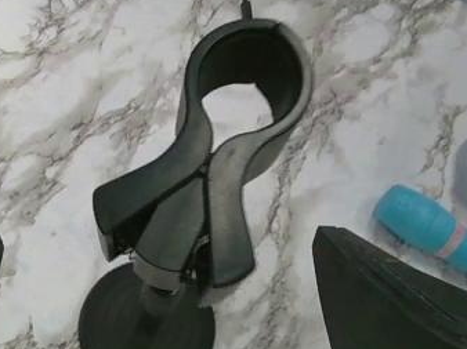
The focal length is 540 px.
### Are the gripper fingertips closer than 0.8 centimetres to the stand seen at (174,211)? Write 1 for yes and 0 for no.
0

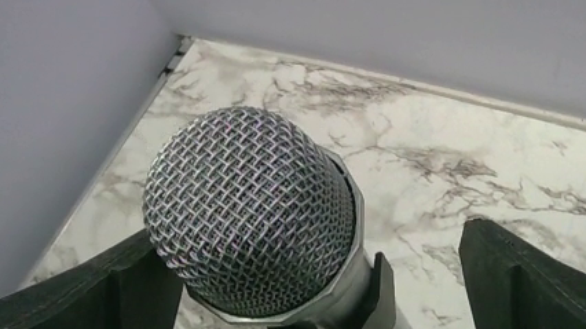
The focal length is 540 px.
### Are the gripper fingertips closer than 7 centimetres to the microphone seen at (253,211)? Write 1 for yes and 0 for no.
1

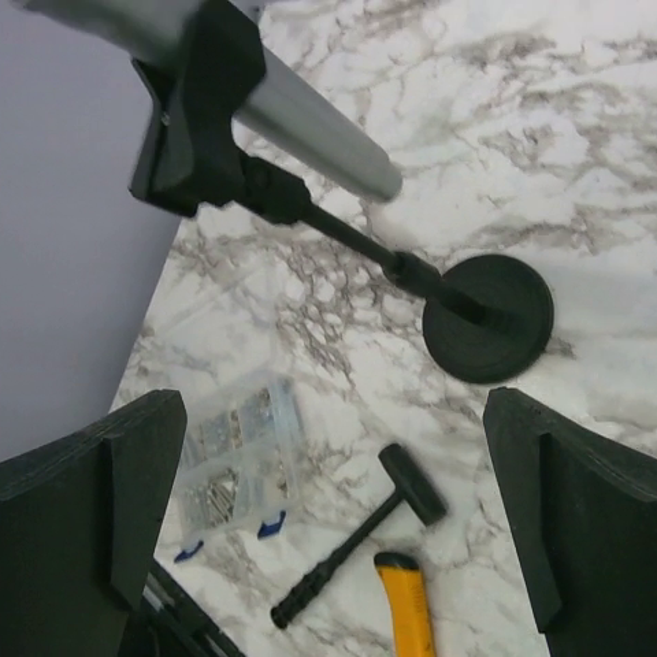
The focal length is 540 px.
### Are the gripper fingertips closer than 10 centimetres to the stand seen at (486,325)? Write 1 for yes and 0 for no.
0

